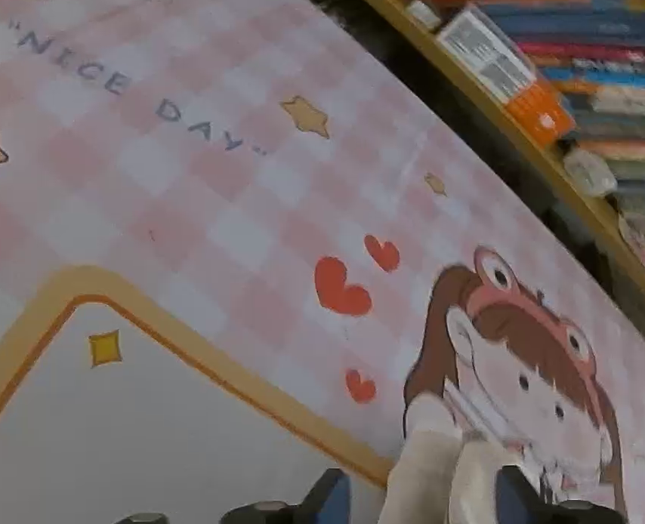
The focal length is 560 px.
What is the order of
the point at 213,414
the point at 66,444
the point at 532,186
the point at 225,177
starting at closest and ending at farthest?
the point at 66,444 → the point at 213,414 → the point at 225,177 → the point at 532,186

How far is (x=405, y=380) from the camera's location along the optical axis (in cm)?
26.4

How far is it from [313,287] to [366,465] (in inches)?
3.38

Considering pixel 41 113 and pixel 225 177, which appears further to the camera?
pixel 225 177

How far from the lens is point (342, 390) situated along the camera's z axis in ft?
0.781

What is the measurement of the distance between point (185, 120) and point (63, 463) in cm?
18.0

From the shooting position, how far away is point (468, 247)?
38.0 cm

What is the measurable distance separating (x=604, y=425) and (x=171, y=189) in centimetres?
33.3

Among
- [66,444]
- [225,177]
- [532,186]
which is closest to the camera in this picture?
[66,444]

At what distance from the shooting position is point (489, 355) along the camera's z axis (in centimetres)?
32.1

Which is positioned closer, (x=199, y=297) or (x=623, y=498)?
(x=199, y=297)

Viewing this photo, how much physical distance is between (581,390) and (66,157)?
1.183 ft

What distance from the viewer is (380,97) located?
42.8 cm

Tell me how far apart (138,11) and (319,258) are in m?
0.190

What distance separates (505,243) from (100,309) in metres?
0.319

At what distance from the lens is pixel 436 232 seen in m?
0.362

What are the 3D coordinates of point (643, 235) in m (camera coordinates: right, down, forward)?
(0.348, -0.039, 0.549)

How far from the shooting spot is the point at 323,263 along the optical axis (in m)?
0.277

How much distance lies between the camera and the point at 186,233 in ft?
0.776

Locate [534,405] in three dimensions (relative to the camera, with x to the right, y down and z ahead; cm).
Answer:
(12.9, 8.7, 32.1)

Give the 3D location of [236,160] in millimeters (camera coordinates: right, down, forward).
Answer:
(-44, -52, 284)

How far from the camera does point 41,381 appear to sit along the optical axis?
164 mm

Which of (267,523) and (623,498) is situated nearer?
(267,523)
